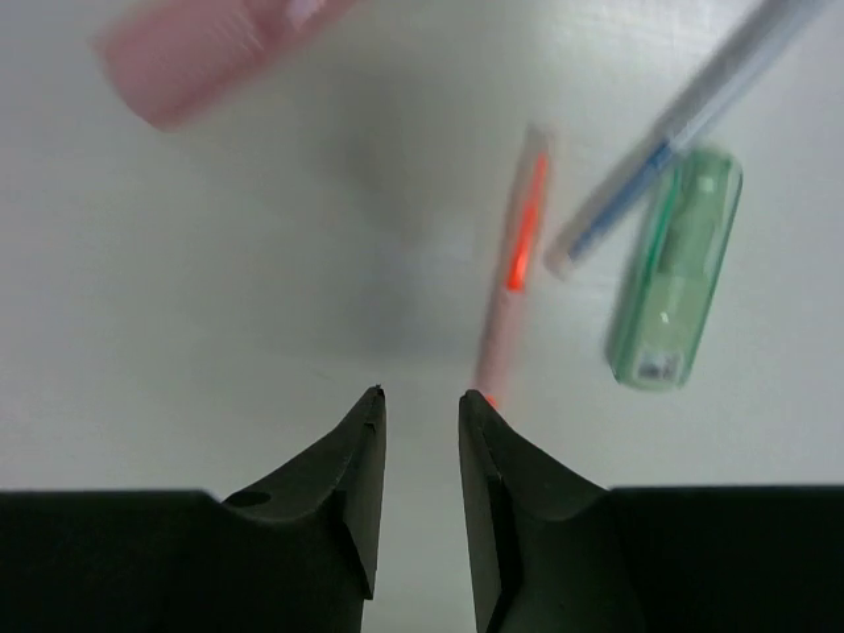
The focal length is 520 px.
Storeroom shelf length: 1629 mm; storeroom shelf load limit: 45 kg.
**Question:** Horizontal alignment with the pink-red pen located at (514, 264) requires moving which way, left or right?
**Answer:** Right

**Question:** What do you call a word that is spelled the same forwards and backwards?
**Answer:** A word that reads the same in both directions is called a palindrome.

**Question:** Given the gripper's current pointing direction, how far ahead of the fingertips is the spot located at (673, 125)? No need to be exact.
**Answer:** 6 cm

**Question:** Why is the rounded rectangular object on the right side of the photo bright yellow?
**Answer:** It isn't yellow; the rounded rectangular object on the right is green.

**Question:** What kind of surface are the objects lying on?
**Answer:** They are lying on a plain, smooth, pale grey surface.

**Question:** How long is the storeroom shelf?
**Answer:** The storeroom shelf is 1629 mm long.

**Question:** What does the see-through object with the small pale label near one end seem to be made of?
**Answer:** Clear tinted plastic

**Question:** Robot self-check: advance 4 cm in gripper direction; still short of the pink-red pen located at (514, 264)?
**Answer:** Yes

